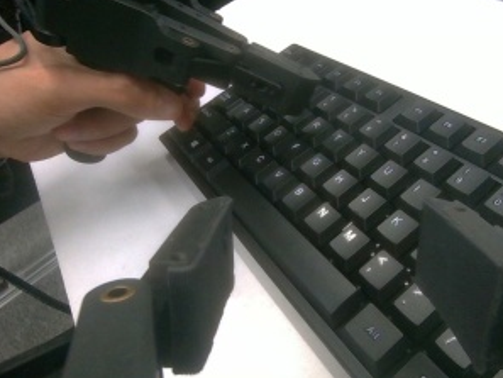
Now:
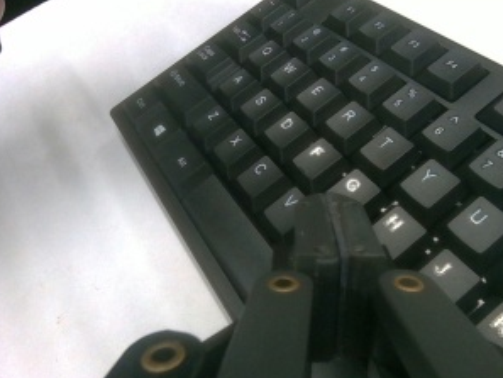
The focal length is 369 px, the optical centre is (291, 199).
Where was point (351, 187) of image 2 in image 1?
[315, 163]
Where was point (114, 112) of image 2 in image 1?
[162, 137]
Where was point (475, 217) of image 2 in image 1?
[386, 171]
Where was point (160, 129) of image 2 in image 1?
[194, 143]
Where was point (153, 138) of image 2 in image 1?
[189, 148]
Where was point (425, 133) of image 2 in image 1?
[361, 130]
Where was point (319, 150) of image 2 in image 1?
[297, 145]
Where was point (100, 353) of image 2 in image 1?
hidden
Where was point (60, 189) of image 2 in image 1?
[122, 189]
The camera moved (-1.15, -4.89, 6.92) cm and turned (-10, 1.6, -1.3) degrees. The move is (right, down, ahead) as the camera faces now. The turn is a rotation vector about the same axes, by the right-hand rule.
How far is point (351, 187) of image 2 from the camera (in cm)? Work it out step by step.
Same point in image 1: (315, 163)
Lens distortion: small
Without the rotation = (315, 163) rotated by (10, -1.6, 1.3) degrees = (307, 97)
Shift in y = 97 - 187 = -90 px
Pixels from centre = 97 - 199 = -102 px
Depth = (focal length * move down - pixels from centre * move ahead) / shift = (369 * (-4.89) - (-102) * 6.92) / (-90) = (-1804.41 - (-705.84)) / (-90) = -1098.57 / (-90) = 12.2 cm
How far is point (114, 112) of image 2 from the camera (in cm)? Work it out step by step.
Same point in image 1: (162, 137)
Lens distortion: small
Without the rotation = (162, 137) rotated by (10, -1.6, 1.3) degrees = (146, 64)
Shift in y = 64 - 112 = -48 px
Pixels from centre = 64 - 199 = -135 px
Depth = (focal length * move down - pixels from centre * move ahead) / shift = (369 * (-4.89) - (-135) * 6.92) / (-48) = (-1804.41 - (-934.2)) / (-48) = -870.21 / (-48) = 18.1 cm
